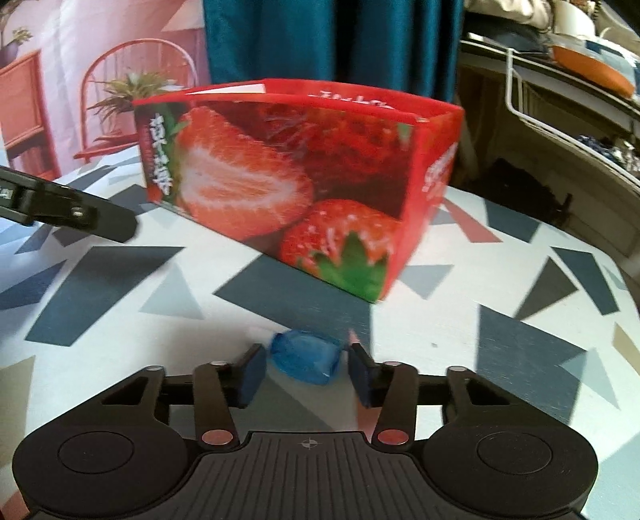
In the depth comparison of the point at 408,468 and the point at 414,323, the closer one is the point at 408,468.
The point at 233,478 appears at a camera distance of 44 millimetres.
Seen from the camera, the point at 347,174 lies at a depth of 163 millimetres.
